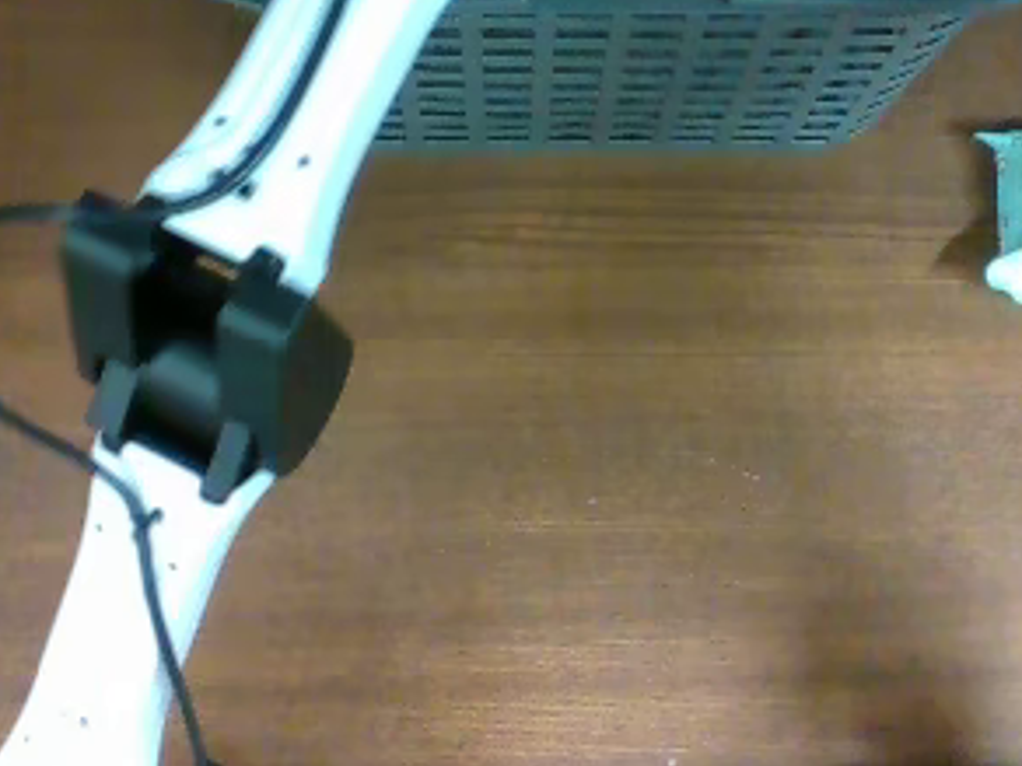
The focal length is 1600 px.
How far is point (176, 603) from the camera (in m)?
0.631
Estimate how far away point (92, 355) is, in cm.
59.0
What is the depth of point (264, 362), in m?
0.531
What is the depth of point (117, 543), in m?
0.621
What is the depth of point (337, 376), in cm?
61.4
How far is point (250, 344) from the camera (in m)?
0.530
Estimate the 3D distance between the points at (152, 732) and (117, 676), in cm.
5.6
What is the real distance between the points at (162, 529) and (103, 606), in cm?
4.7
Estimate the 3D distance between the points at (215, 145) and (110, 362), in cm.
9.9
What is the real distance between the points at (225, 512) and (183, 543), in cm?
2.1
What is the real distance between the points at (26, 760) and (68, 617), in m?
0.073
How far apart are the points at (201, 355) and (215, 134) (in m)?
0.090
